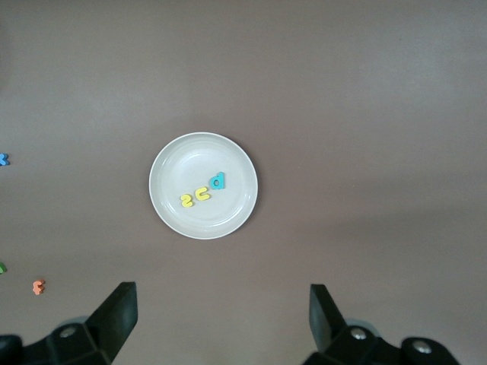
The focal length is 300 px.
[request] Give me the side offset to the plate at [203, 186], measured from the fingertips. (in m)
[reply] Left 0.064 m.
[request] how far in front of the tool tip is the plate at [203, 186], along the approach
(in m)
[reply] Approximately 0.395 m.
